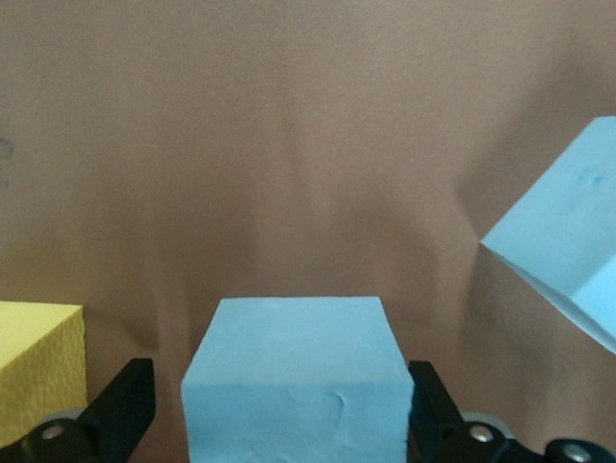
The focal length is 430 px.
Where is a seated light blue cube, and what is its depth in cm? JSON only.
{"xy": [298, 384], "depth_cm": 11.3}
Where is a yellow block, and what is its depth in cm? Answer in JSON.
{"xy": [17, 353], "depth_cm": 13.1}
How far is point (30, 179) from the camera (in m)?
0.157
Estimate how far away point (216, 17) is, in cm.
14.7
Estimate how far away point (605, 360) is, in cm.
17.3
